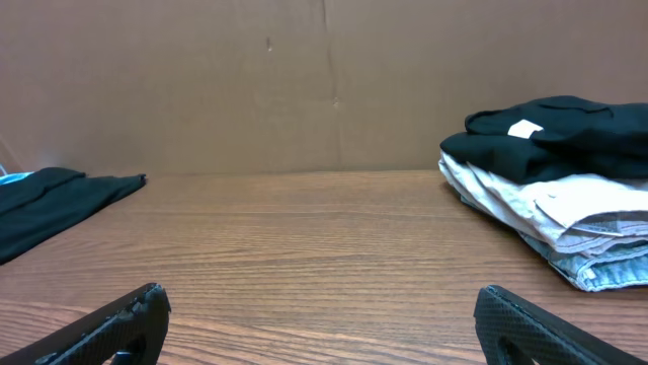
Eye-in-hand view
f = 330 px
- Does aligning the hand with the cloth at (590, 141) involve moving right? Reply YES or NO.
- YES
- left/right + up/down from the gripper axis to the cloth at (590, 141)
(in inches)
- right 10.2 in, then down 1.0 in
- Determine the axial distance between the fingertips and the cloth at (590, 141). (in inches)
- 9.2 in
